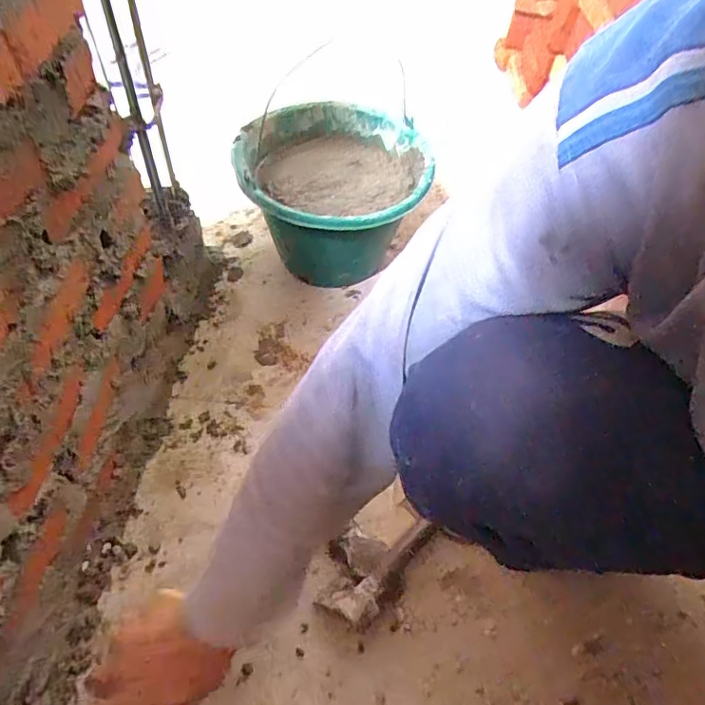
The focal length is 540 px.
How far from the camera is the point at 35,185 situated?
0.408 metres

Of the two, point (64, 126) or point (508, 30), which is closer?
point (64, 126)

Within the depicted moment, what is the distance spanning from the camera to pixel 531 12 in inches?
43.51

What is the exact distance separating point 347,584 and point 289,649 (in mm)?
82

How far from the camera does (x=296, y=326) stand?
0.766 meters

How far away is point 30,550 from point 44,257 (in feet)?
0.804

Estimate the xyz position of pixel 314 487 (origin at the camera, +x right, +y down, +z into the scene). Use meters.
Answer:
(-0.028, 0.100, 0.397)

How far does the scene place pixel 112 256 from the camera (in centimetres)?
54.9

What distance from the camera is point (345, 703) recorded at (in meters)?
0.507

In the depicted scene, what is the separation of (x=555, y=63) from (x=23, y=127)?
95.2 centimetres

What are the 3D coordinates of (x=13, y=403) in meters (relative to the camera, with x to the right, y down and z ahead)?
(-0.263, 0.039, 0.418)

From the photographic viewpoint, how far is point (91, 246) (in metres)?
0.508

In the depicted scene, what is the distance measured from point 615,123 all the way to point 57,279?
0.437m

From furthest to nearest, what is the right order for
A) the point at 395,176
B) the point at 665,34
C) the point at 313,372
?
the point at 395,176, the point at 313,372, the point at 665,34

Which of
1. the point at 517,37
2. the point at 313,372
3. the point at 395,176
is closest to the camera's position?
the point at 313,372

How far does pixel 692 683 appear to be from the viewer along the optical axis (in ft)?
1.709

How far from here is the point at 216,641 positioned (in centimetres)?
41.5

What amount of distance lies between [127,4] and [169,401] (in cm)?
43.4

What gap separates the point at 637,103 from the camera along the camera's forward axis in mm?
198

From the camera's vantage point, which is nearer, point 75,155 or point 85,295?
point 75,155

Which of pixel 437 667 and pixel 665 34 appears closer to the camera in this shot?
pixel 665 34

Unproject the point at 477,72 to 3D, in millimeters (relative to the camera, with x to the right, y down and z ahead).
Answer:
(273, -612, 1176)

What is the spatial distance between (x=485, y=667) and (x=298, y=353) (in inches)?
16.71
